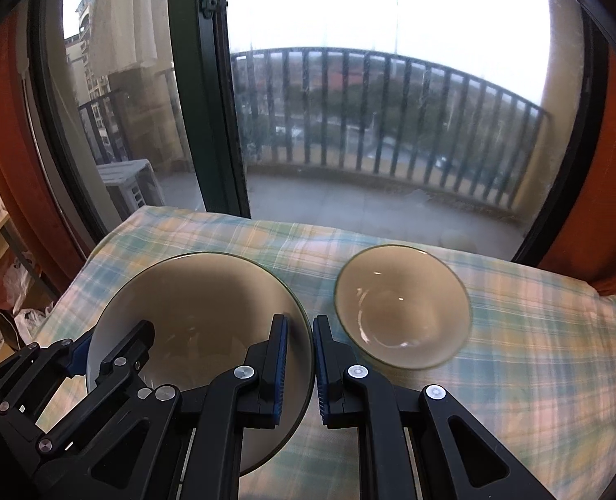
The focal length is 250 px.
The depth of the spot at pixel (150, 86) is 29.1 in.
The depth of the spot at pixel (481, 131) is 13.2 in.
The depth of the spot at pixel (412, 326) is 8.9 in.
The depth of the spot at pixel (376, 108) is 15.0 in.
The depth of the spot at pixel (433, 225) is 19.9 in.
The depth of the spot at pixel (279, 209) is 23.9 in.
